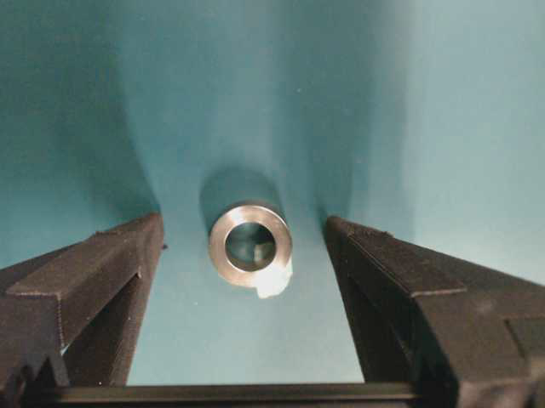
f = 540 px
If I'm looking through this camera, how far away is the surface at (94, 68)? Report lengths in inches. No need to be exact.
6
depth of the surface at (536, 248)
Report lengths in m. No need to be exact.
0.18
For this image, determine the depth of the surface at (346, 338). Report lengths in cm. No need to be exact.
18
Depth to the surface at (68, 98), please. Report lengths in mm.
163
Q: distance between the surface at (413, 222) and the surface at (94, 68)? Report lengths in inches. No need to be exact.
4
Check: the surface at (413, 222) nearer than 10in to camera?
Yes
